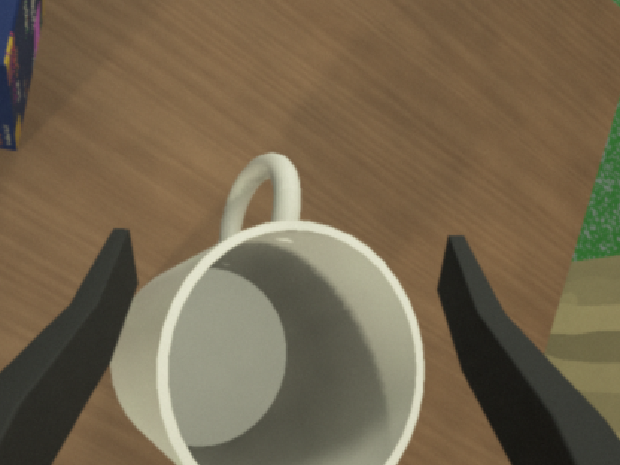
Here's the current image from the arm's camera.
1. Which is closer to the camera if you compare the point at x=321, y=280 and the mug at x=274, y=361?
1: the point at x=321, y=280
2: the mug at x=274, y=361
1
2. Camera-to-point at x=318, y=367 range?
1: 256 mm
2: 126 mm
1
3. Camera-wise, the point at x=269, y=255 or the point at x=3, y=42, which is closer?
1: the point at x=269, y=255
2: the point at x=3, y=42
2
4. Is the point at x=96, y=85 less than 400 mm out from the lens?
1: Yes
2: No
1
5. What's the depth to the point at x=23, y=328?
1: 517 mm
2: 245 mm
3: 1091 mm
2
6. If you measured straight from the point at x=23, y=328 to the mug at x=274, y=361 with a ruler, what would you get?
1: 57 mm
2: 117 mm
2
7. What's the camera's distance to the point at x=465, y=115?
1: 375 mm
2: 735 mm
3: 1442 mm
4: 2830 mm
1
